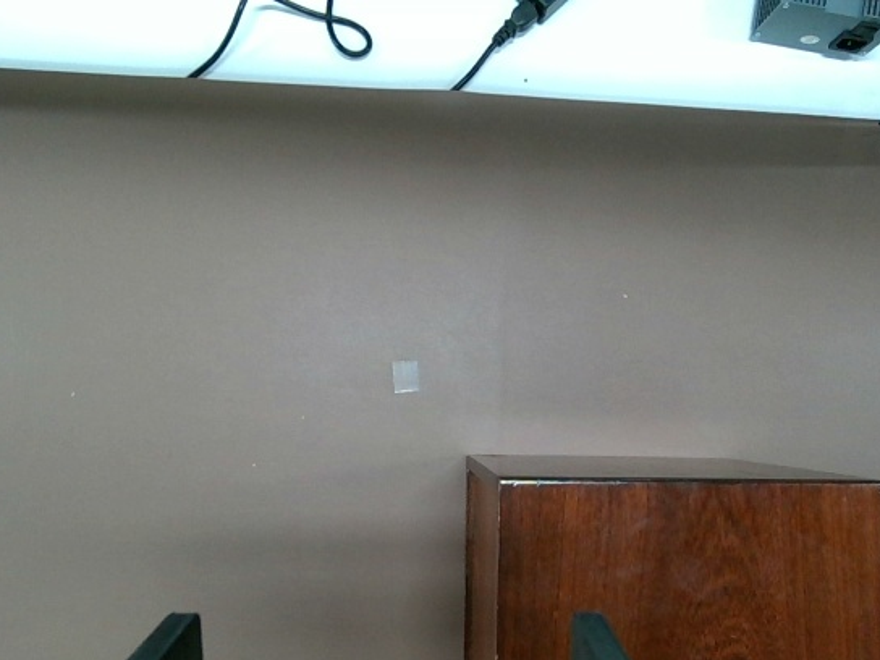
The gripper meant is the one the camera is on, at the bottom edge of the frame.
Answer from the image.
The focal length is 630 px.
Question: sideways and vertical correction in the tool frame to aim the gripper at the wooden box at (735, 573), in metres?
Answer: Aligning the claw with the wooden box at (735, 573) in the end effector's frame takes 0.209 m right and 0.073 m down.

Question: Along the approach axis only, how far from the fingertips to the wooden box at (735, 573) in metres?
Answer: Approx. 0.232 m.

